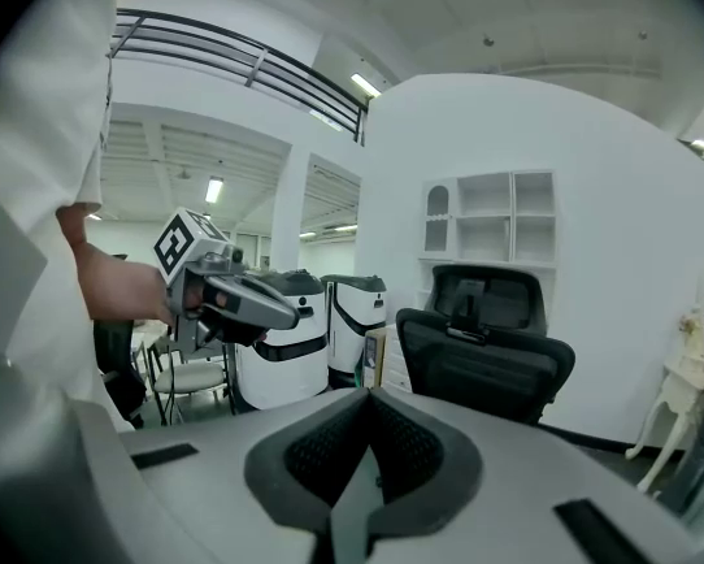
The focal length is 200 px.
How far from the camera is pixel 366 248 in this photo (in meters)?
2.281

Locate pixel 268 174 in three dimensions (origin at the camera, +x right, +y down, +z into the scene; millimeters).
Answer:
(-1383, -1742, 2910)

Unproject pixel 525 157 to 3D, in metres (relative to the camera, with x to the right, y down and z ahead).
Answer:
(1.236, -0.942, 0.982)

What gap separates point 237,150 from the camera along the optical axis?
7.012 feet

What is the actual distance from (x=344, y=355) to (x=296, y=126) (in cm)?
226.9

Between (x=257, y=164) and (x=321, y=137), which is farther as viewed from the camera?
(x=257, y=164)

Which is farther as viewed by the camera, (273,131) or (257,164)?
(257,164)

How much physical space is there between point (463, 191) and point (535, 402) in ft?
4.985

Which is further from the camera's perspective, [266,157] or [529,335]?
[266,157]

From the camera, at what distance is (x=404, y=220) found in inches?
73.52

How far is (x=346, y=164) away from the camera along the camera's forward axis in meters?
2.208

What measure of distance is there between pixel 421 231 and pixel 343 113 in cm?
225.6

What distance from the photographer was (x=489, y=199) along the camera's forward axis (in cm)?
123.9

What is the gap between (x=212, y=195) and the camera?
279.1cm

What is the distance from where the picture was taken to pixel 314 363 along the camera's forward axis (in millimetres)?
1247

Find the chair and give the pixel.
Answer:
(483, 358)

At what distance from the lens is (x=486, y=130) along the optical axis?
3.909 ft

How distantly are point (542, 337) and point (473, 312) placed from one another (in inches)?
6.78
